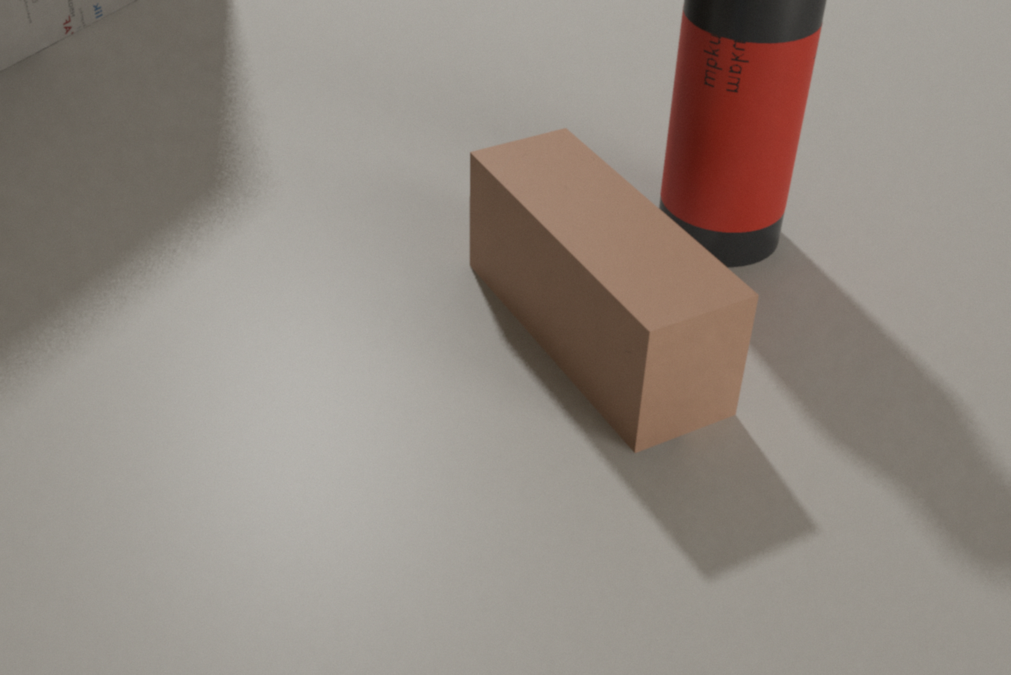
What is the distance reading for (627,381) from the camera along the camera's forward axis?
13.59 inches

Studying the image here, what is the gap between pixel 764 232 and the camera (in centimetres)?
42.4

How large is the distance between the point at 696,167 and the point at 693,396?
9.5 cm

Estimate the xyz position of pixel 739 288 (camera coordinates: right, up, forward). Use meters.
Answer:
(0.066, 0.014, 0.342)

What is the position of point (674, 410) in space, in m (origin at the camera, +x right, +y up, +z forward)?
(0.049, -0.021, 0.352)

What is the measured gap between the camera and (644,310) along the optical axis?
333 mm

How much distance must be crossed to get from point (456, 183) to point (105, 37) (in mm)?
208

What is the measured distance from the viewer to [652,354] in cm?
33.2

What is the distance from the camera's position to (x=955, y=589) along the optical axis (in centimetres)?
31.7

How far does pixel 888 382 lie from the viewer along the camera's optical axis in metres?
0.382

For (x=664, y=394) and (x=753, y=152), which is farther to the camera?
(x=753, y=152)

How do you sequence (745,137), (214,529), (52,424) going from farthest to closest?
(745,137) → (52,424) → (214,529)

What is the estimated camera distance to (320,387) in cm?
37.4

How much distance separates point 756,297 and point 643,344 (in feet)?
0.120

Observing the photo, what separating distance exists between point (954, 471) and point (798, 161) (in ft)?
0.577

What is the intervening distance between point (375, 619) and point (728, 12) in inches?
8.30

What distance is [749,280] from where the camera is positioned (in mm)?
423

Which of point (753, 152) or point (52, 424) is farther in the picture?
point (753, 152)

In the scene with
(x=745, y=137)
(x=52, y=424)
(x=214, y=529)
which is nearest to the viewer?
(x=214, y=529)

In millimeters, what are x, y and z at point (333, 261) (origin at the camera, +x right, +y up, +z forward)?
(-61, 27, 426)

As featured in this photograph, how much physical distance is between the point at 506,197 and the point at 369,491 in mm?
105

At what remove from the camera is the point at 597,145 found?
0.494m
